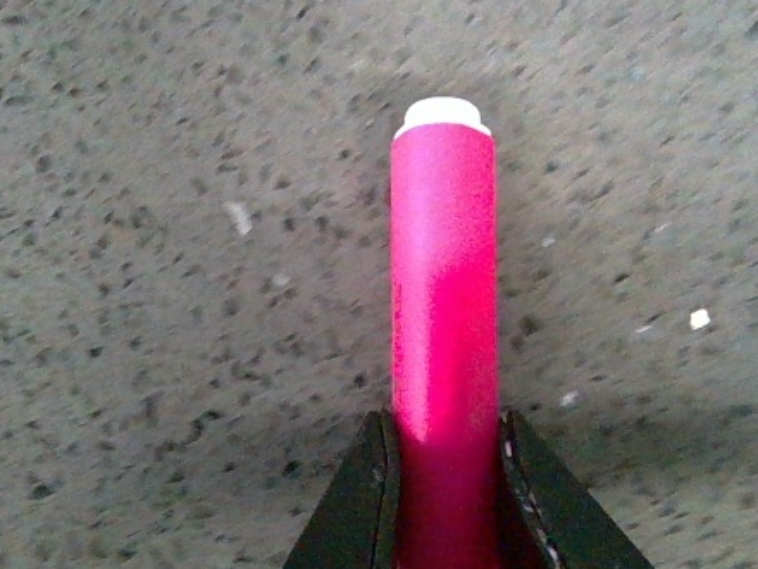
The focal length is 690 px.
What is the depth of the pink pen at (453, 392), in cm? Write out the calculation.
True span ≈ 1.4 cm
Endpoints: (393, 391), (496, 394)
Span in pixels = √((496 − 393)² + (394 − 391)²) = 103 px
Depth = focal length × true span / span in pixels = 690 × 1.4 / 103 = 9.4 cm
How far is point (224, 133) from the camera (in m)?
0.112
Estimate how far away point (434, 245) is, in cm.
9.2
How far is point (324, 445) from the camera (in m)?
0.104
